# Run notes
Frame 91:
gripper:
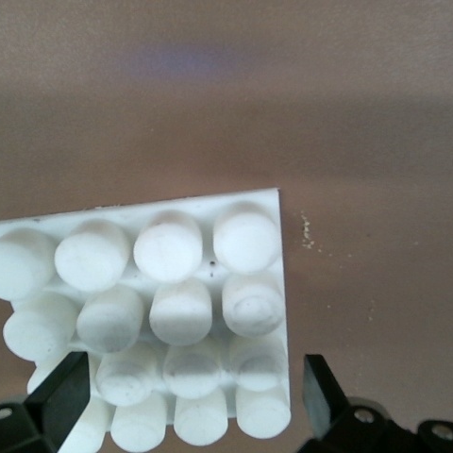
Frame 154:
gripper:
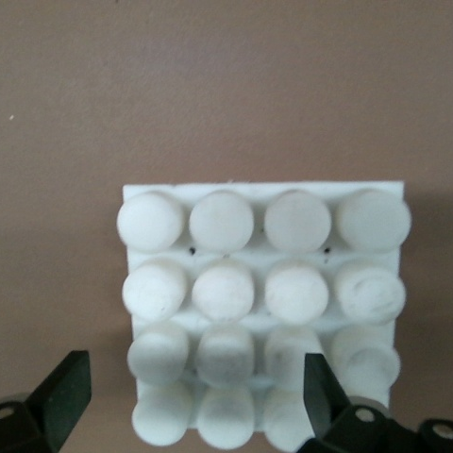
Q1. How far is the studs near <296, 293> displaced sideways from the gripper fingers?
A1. 4.0cm to the right

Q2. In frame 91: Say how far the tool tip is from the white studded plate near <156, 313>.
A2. approx. 2.9cm

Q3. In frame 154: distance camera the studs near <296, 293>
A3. approx. 14.9cm

